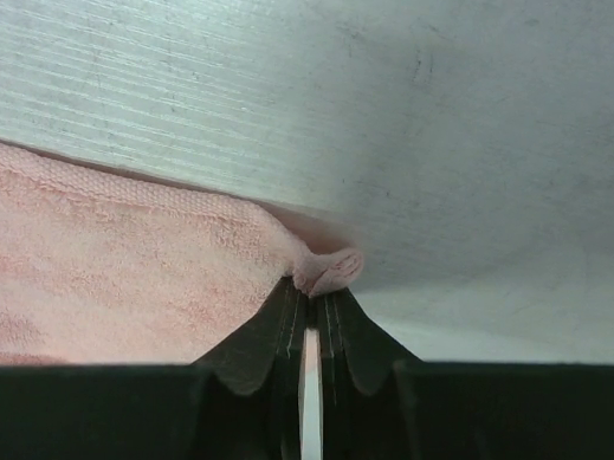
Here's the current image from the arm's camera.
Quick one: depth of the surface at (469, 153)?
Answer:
0.099m
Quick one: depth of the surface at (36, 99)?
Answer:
0.102m
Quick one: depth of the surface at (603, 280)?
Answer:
0.130m
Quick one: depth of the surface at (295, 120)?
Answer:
0.098m
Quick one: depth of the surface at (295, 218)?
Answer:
0.124m
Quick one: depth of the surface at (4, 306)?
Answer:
0.166m
